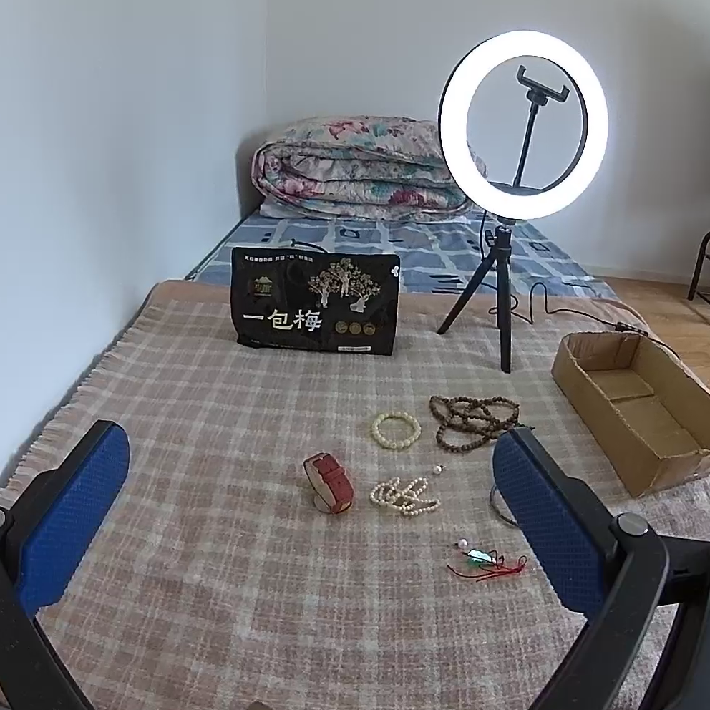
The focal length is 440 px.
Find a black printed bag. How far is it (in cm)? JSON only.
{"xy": [316, 305], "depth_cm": 62.0}
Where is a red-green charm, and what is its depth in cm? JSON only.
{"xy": [484, 561], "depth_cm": 31.2}
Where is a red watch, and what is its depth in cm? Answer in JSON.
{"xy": [331, 482], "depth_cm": 35.6}
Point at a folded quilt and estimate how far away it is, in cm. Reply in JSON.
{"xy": [356, 169], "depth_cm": 133.8}
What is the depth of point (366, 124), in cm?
130.6
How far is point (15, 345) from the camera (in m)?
0.428
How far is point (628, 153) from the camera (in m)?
1.587
